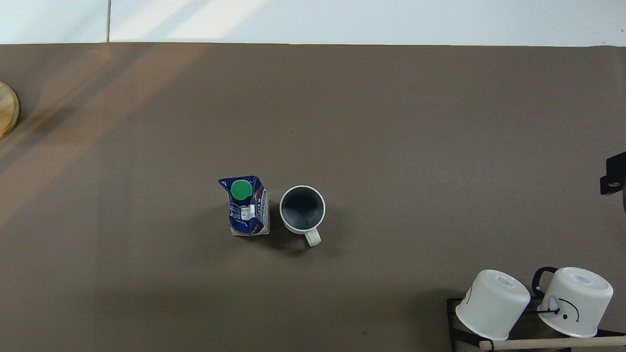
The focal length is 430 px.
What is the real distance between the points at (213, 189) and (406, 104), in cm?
43.4
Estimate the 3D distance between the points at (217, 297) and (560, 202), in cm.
70.9
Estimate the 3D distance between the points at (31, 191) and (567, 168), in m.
1.093
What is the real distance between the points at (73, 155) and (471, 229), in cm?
81.9
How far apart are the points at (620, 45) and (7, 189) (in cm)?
130.4
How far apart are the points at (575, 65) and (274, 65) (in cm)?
62.6
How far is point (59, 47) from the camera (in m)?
0.902
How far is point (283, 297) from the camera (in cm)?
84.3
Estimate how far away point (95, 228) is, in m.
0.849
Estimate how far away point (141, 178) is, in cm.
87.2
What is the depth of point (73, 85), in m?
0.887
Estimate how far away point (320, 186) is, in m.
0.863
